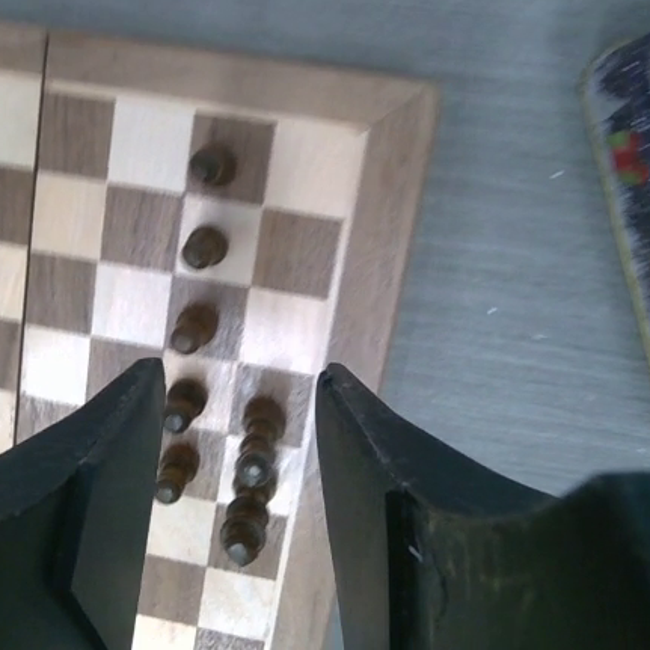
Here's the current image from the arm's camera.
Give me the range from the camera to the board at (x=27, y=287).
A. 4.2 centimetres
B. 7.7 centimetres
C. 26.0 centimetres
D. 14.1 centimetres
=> C. 26.0 centimetres
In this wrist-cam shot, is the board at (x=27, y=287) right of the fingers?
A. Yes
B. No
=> B. No
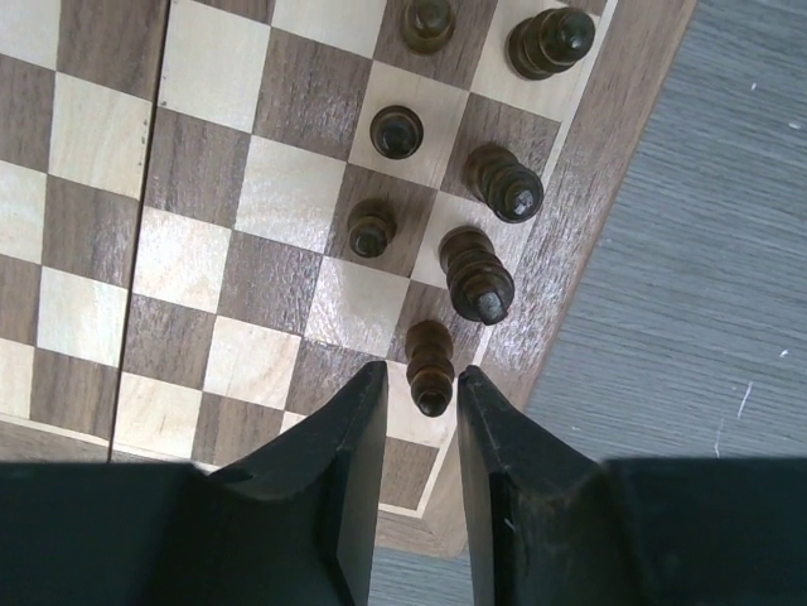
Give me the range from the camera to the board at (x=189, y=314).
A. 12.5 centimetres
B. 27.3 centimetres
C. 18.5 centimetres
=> C. 18.5 centimetres
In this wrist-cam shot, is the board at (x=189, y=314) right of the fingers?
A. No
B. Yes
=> A. No
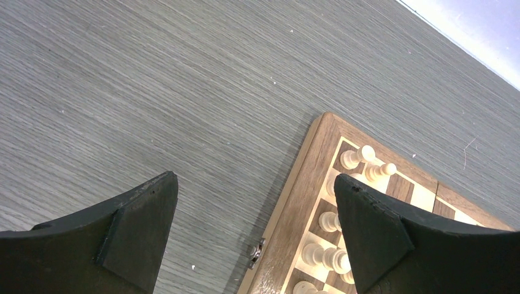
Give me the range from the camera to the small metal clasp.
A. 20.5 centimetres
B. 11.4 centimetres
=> A. 20.5 centimetres
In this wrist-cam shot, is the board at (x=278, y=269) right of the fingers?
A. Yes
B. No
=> A. Yes
